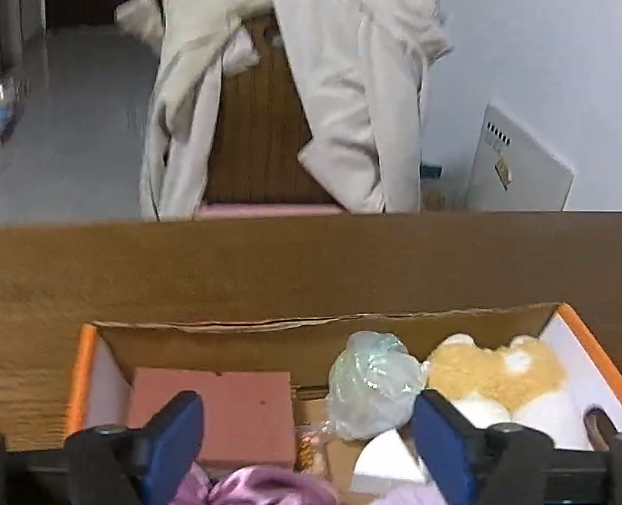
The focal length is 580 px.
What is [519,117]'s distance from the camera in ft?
4.505

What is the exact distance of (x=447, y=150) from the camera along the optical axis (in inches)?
70.32

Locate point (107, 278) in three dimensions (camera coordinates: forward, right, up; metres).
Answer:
(0.480, -0.178, -0.022)

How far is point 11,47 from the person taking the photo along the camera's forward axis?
11.141 feet

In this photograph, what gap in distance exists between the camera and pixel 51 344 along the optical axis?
0.407 meters

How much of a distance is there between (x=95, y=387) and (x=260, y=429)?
99 mm

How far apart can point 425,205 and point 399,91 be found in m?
0.750

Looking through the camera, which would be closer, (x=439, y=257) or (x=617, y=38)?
(x=439, y=257)

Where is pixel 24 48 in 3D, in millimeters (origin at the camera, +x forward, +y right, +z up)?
(3636, -2089, 1494)

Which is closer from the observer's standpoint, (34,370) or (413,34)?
(34,370)

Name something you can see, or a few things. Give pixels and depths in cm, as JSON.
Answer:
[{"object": "cream coat", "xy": [350, 75], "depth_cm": 101.5}]

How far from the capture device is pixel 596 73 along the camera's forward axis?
3.473ft

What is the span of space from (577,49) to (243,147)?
0.758 metres

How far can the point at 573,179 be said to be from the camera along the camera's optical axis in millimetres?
1171

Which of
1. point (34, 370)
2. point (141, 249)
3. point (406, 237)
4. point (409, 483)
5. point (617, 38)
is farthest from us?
point (617, 38)

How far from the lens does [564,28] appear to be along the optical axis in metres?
1.146

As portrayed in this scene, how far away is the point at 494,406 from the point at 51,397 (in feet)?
0.971

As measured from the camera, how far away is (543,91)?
1.259 metres
